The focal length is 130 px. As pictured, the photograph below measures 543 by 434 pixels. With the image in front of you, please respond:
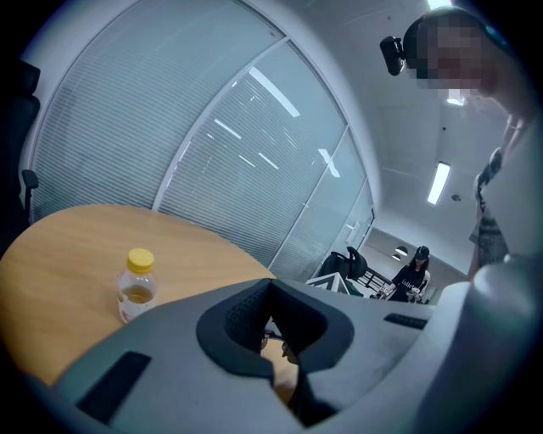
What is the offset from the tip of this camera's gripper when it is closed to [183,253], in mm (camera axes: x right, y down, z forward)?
(-383, 102, 363)

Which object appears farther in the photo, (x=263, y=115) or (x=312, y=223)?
(x=312, y=223)

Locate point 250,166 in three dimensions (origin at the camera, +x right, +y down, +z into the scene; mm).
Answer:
(-154, -365, 889)

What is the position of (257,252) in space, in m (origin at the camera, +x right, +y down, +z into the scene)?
(-0.141, 0.349, 1.225)

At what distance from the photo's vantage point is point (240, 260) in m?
0.704

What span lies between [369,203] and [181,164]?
3.331 meters

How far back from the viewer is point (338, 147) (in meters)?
1.304

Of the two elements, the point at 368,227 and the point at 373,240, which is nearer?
the point at 368,227

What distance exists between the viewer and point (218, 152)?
2.422 ft

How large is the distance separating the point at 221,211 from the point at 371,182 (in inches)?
106.47

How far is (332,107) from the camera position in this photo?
1047 mm

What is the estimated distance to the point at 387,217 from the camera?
10.200ft

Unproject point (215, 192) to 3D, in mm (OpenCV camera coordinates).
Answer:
(-388, -163, 825)

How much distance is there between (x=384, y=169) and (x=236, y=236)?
138.77 inches

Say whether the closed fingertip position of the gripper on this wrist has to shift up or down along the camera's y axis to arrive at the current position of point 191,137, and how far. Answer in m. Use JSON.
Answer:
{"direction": "up", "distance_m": 0.514}

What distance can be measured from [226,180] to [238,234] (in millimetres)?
451

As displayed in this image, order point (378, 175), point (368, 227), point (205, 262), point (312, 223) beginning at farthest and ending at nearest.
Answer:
1. point (368, 227)
2. point (378, 175)
3. point (312, 223)
4. point (205, 262)

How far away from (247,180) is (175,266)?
719mm

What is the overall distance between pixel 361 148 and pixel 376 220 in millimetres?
2762

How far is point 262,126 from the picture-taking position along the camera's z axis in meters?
0.814

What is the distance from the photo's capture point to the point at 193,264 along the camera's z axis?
0.446 m

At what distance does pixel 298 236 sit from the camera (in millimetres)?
1465

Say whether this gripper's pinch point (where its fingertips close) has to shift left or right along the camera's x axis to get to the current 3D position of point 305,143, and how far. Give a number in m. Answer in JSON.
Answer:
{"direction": "right", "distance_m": 0.301}

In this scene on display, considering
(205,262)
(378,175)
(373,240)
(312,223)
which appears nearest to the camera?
(205,262)

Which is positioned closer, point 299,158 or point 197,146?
point 197,146

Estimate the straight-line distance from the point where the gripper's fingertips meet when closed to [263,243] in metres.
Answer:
1.139

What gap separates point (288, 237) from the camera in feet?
4.524
